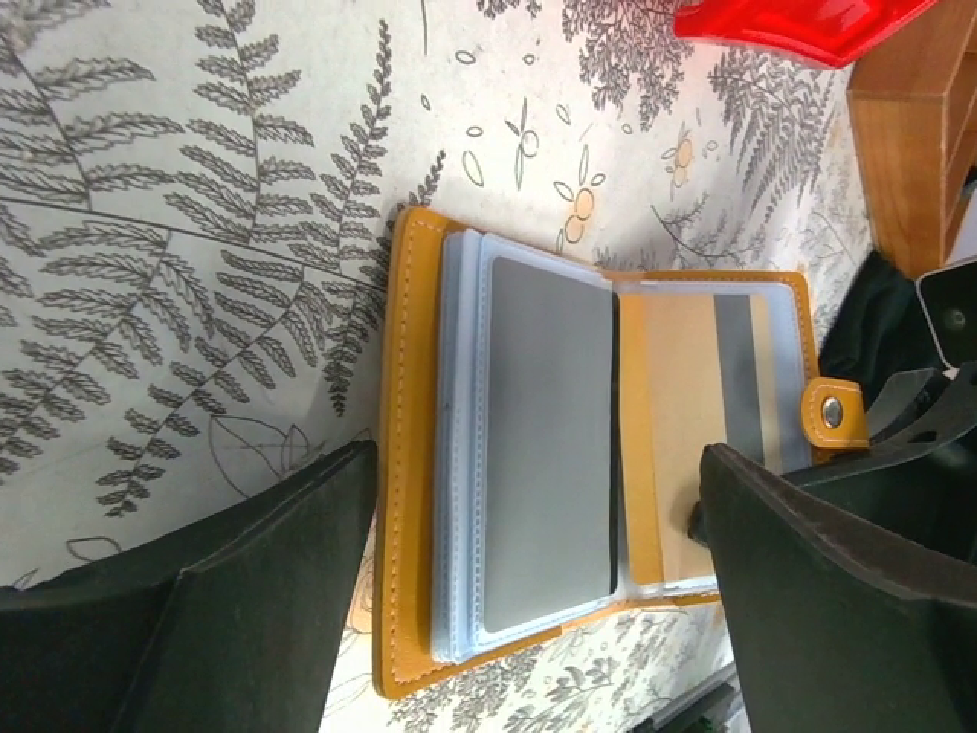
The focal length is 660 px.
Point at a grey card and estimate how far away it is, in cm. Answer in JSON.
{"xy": [547, 573], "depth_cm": 15.8}
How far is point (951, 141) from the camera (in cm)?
41.0
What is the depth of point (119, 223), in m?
0.10
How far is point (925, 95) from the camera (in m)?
0.34
